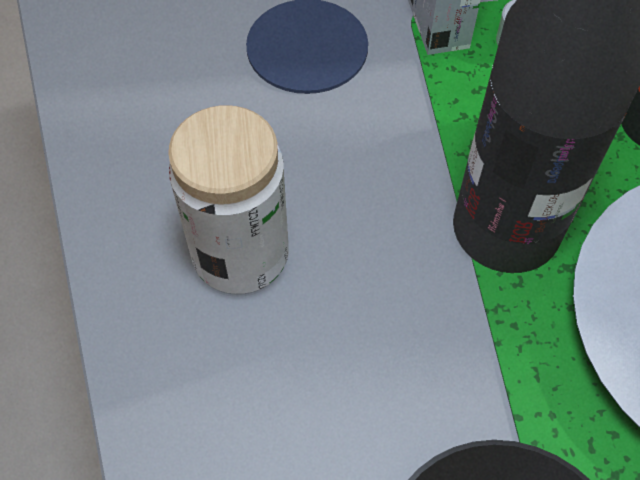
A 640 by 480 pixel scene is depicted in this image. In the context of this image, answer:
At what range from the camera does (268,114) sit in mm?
639

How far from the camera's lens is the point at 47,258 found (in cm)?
144.3

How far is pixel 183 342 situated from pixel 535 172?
0.246 meters

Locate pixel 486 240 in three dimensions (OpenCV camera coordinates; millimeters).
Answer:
(108, 0, 544)

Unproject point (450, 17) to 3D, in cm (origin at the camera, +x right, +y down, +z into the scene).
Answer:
(9.9, -16.8, 63.3)

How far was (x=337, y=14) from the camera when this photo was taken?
2.250 feet

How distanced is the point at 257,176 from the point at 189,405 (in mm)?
159

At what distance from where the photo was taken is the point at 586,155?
1.489ft

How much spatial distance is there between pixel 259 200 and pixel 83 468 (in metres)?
0.927

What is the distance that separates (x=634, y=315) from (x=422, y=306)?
0.450 feet

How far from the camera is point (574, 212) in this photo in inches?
20.53

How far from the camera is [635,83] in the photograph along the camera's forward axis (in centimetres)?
41.3

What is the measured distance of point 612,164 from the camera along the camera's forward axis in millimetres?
612

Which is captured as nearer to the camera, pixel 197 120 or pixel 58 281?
pixel 197 120

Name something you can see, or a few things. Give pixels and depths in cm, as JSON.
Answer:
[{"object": "jar", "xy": [230, 197], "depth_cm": 46.0}]

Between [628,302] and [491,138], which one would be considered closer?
[491,138]

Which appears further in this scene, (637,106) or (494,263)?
(637,106)

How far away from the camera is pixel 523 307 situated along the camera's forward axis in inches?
21.82
